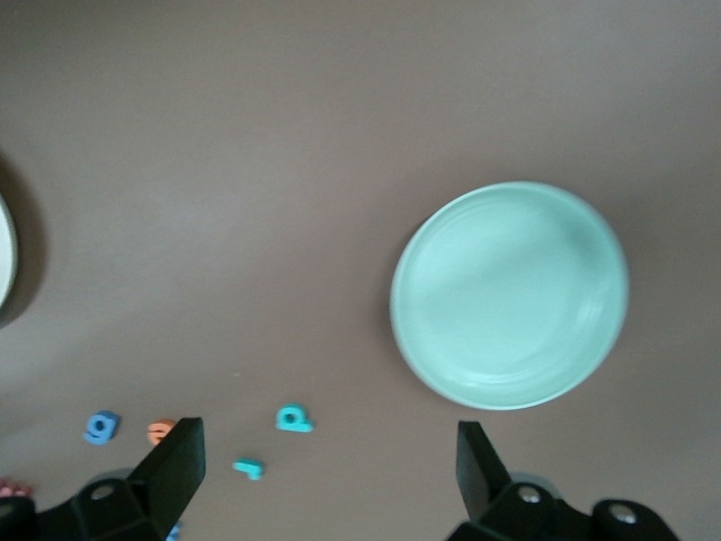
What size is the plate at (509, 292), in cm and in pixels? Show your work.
Physical size ≈ 20.1 cm
Opposite edges: (391, 295), (626, 295)
Size in the image = 626 − 391 = 235 px
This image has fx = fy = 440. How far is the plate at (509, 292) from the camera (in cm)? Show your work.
Distance = focal length × physical size ÷ size in the image = 440 × 20.1 ÷ 235 = 37.6 cm
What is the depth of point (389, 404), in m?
0.418
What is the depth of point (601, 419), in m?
0.416
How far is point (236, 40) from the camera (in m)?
0.361
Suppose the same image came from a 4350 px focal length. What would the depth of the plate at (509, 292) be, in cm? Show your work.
Distance = focal length × physical size ÷ size in the image = 4350 × 20.1 ÷ 235 = 372.1 cm
